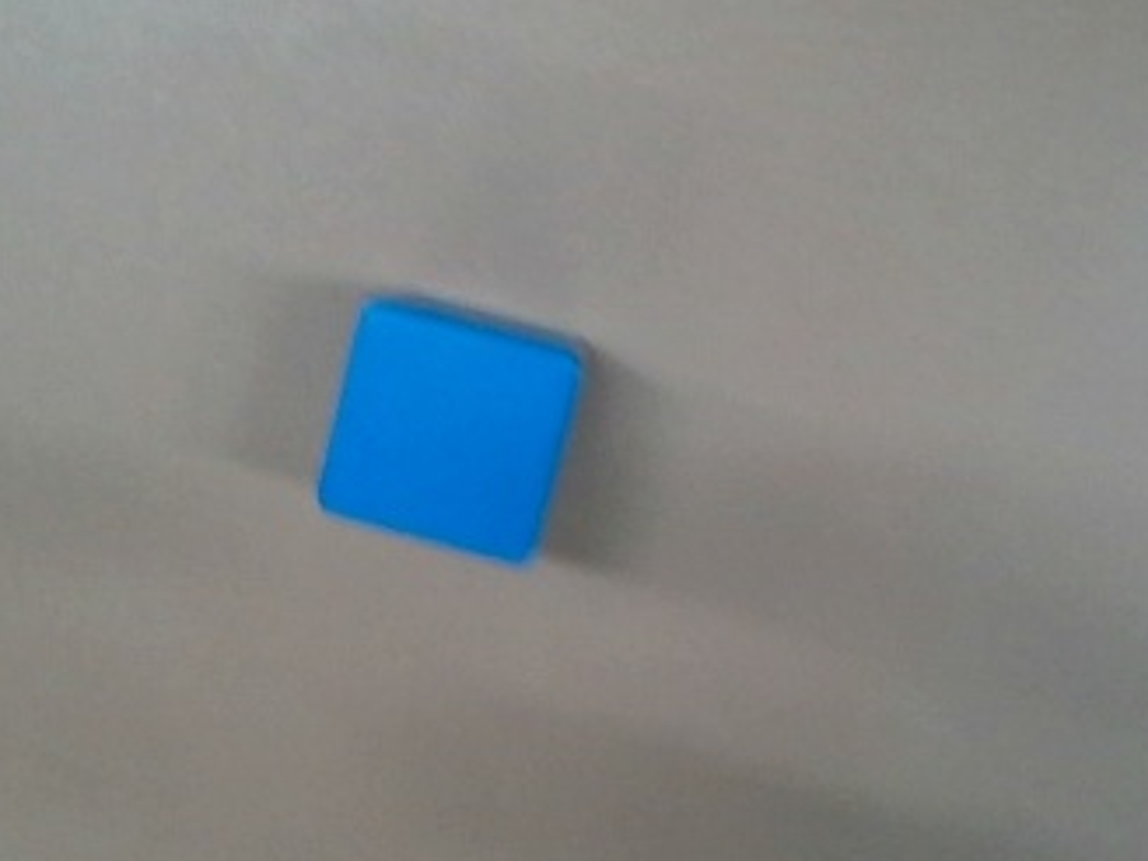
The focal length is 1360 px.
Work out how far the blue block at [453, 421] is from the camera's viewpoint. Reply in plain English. From where the picture was taken, the blue block at [453, 421] is about 29.8 centimeters away.
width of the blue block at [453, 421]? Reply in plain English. The real width of the blue block at [453, 421] is roughly 5.0 centimeters.
